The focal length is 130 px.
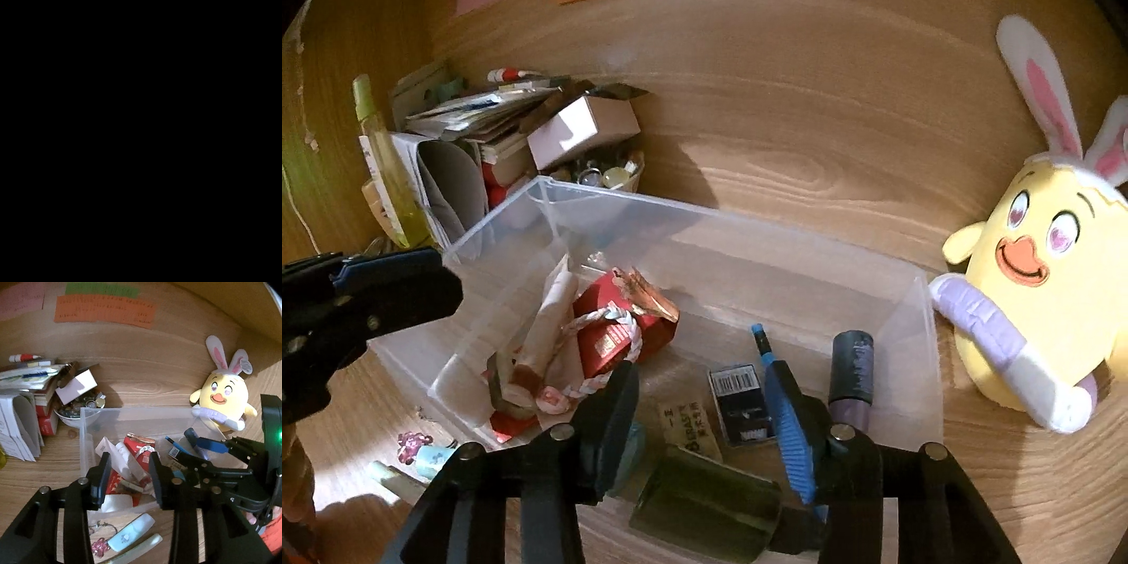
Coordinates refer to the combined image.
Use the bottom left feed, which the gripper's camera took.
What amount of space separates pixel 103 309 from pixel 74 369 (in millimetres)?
142

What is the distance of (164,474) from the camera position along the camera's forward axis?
90mm

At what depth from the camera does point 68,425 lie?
0.786 ft

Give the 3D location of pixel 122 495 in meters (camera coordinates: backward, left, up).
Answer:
(-0.146, 0.022, -0.089)

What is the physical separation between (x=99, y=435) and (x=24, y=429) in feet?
0.458

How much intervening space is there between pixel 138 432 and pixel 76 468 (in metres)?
0.140

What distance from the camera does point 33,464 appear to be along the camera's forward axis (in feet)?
0.564

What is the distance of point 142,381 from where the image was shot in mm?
330

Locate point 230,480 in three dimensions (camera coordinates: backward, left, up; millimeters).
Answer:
(-108, -96, -61)

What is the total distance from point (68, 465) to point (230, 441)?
27.1cm

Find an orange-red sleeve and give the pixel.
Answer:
(276, 535)

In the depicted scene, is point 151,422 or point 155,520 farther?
point 151,422

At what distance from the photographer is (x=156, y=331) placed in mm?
251

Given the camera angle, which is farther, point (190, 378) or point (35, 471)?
point (190, 378)

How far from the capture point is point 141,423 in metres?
0.257

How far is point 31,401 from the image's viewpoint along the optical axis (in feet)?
0.501

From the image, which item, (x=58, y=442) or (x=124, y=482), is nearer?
(x=124, y=482)

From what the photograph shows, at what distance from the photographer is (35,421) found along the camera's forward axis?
0.560 feet
